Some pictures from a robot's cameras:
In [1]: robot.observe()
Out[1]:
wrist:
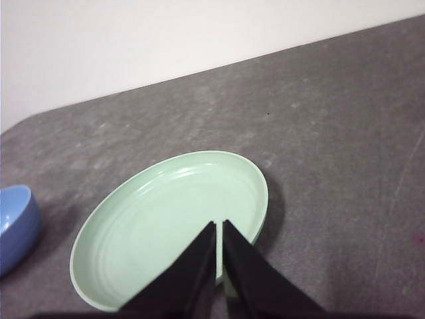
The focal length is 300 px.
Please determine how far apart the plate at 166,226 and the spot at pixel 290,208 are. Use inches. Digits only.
5.0
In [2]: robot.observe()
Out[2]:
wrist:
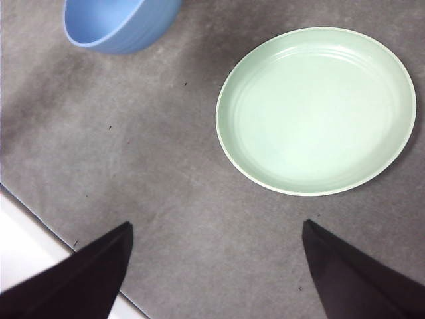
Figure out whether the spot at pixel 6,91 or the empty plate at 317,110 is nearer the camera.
empty plate at 317,110
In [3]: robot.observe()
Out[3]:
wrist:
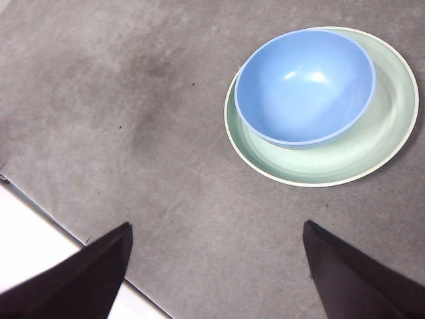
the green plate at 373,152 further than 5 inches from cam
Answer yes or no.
yes
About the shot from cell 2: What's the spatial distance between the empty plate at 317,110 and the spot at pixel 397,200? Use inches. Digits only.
4.8
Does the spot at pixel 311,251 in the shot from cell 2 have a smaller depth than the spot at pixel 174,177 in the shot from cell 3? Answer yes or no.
yes
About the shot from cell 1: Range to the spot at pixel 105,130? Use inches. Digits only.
24.5
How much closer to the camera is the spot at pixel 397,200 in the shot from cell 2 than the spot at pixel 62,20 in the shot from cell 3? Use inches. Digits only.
12.1
